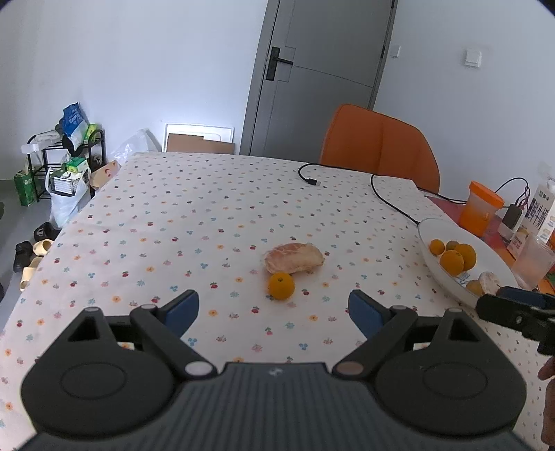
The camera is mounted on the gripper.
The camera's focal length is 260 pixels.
From where the picture was taken, the surface at column 191, row 88 is about 4.6 feet away.
Between the surface at column 482, row 144 and the surface at column 123, row 101, the more distant from the lens is the surface at column 123, row 101.
The distance from the camera to the surface at column 141, row 107 is 4.6 feet.
The surface at column 288, row 103 is at a depth of 5.1 feet.
The nearer to the camera, of the surface at column 405, row 324 and the surface at column 109, row 173, is the surface at column 405, row 324.
